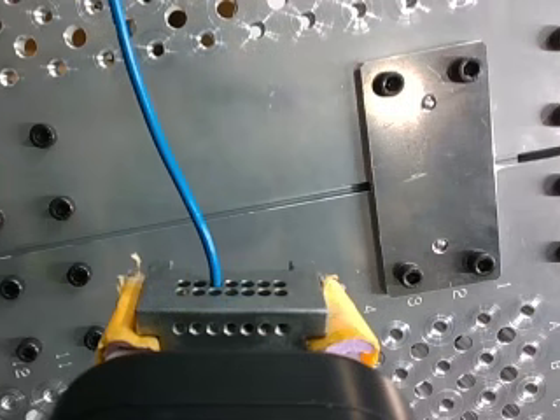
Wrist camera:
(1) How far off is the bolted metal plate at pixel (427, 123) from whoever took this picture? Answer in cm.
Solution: 21.4 cm
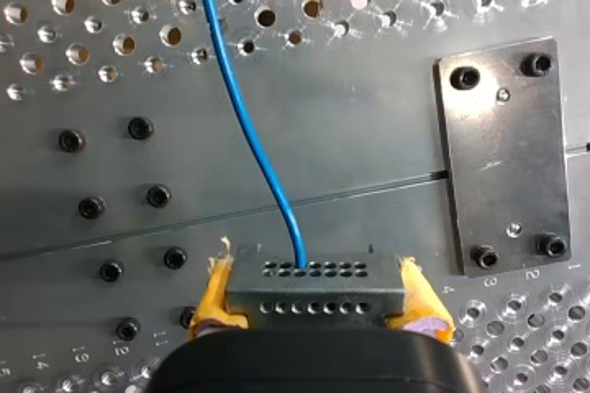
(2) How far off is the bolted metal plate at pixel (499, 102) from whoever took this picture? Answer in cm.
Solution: 21.2 cm
